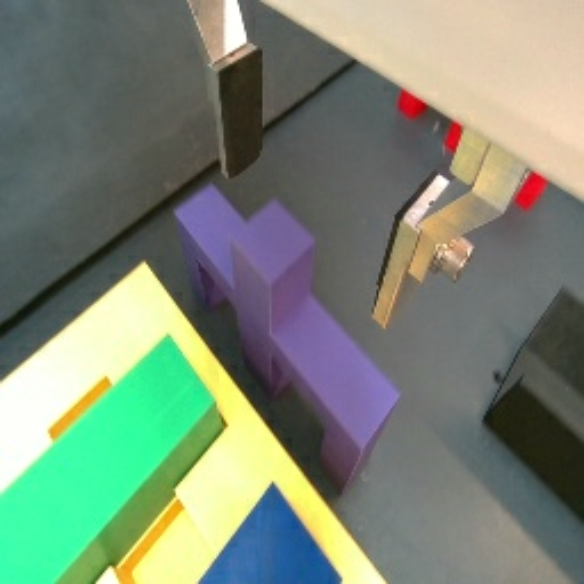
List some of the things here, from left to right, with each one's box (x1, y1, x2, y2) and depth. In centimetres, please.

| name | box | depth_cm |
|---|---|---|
| green block | [0, 338, 224, 584] | 13.9 |
| purple plastic block | [176, 187, 399, 490] | 16.8 |
| blue block | [201, 484, 340, 584] | 13.3 |
| red block | [397, 89, 427, 119] | 38.5 |
| red block | [445, 121, 463, 153] | 35.5 |
| black block | [484, 290, 584, 518] | 20.1 |
| red block | [516, 173, 548, 210] | 32.0 |

